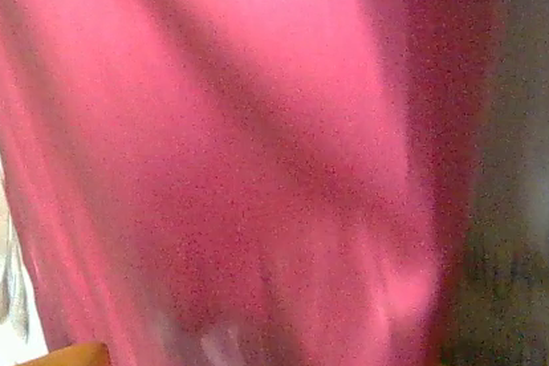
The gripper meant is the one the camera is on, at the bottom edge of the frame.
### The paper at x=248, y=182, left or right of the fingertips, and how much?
Around 0.7 centimetres right.

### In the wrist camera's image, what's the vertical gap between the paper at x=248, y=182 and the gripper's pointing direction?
Just 2.4 centimetres up.

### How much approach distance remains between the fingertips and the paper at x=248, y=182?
2.6 centimetres in the pointing direction.

